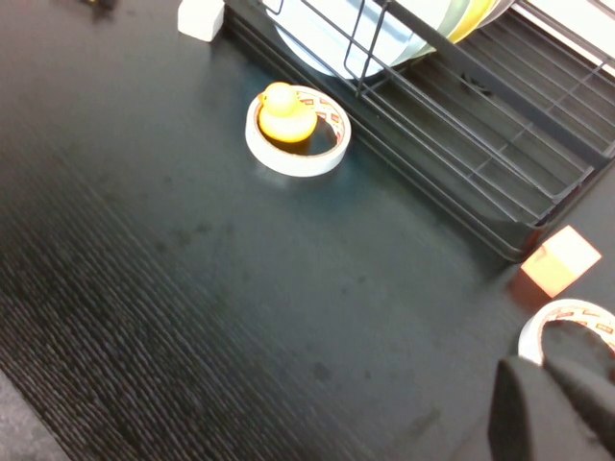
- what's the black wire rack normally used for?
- It's normally used for holding dishes while they dry.
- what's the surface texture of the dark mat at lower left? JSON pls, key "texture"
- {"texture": "ribbed"}
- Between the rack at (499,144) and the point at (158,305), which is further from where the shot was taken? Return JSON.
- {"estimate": "rack at (499,144)"}
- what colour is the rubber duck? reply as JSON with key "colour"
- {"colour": "yellow"}
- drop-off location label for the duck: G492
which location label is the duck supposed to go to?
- The duck should go to G492.
